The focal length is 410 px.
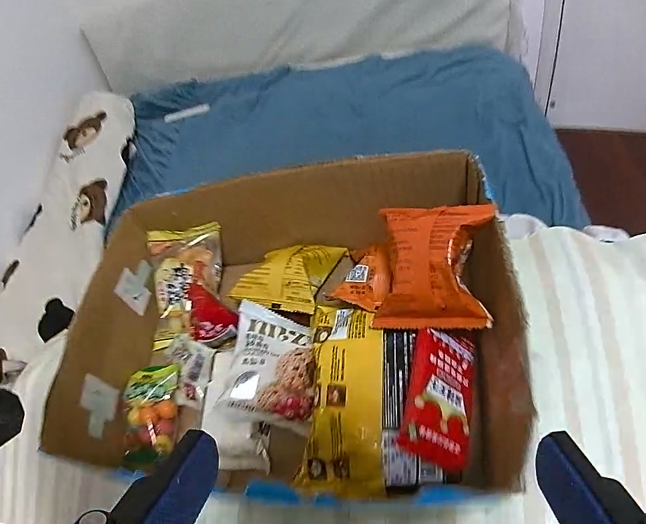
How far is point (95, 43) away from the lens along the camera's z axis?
1257mm

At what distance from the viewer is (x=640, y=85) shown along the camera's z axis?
1313 millimetres

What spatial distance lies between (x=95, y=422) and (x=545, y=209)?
2.828ft

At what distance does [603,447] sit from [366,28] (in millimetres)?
1399

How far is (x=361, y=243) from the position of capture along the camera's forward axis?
38.1cm

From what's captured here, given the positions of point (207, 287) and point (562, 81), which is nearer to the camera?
point (207, 287)

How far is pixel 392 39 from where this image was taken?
127.6 centimetres

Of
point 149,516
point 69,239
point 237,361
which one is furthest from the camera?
point 69,239

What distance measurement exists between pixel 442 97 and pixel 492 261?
966mm

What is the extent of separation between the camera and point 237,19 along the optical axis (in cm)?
124.1

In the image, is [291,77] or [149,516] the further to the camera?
[291,77]

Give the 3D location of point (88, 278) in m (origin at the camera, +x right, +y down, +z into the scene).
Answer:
(-0.609, 0.022, 0.944)

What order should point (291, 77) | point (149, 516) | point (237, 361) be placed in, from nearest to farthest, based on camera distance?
point (149, 516)
point (237, 361)
point (291, 77)

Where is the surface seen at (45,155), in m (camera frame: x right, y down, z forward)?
(-0.924, -0.380, 1.106)

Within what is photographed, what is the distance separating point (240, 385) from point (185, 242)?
0.159 metres

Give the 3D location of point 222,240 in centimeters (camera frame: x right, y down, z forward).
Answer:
(-10.0, -2.3, 40.3)

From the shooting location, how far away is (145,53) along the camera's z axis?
4.310ft

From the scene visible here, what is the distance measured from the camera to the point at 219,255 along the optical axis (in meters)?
0.399

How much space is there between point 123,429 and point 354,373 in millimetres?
230

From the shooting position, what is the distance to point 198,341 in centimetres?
34.2

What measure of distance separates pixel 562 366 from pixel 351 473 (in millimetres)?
180

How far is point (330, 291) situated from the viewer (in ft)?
1.224

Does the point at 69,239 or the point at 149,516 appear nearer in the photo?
the point at 149,516
